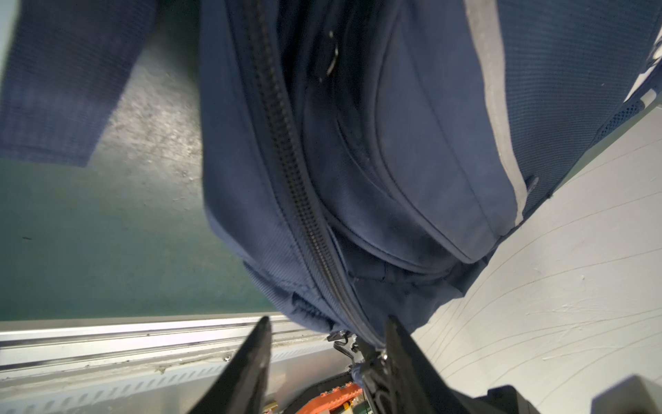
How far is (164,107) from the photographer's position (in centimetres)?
10.8

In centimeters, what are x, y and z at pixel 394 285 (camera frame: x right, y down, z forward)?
(5.0, 5.9, 17.4)

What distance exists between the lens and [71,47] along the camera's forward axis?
0.263 feet

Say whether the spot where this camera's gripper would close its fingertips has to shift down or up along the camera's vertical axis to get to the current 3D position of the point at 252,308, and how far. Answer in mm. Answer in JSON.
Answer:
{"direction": "down", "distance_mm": 61}

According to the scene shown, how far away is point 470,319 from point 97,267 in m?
0.779

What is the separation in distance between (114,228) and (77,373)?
0.166 m

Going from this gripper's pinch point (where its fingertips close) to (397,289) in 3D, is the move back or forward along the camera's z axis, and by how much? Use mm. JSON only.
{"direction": "forward", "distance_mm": 80}

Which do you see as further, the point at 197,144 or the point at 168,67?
the point at 197,144

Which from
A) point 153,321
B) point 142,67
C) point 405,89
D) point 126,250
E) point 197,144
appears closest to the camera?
point 405,89

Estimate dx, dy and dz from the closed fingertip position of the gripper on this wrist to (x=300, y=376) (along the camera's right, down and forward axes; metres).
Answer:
(-0.064, 0.340, 0.461)

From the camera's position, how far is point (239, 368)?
0.219 ft

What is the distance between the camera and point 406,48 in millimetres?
65

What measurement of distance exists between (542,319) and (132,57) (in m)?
0.811

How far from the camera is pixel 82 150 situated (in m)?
0.102

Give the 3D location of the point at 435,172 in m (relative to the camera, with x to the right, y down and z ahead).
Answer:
(0.047, -0.012, 0.100)

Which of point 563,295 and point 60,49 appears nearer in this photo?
point 60,49

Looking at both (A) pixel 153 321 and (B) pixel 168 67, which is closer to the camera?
(B) pixel 168 67

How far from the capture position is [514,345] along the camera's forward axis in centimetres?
57.1

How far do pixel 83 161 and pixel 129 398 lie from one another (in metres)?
0.301

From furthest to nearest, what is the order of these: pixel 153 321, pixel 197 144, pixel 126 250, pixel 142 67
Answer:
1. pixel 153 321
2. pixel 126 250
3. pixel 197 144
4. pixel 142 67

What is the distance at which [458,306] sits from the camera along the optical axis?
66.3 centimetres

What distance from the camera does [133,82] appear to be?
0.098m

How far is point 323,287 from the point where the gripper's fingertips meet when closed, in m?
0.021

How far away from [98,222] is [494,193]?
224 mm

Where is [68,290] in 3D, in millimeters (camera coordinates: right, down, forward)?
(-164, 52, 146)

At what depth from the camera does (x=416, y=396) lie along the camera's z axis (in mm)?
63

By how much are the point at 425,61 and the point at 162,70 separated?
0.106 m
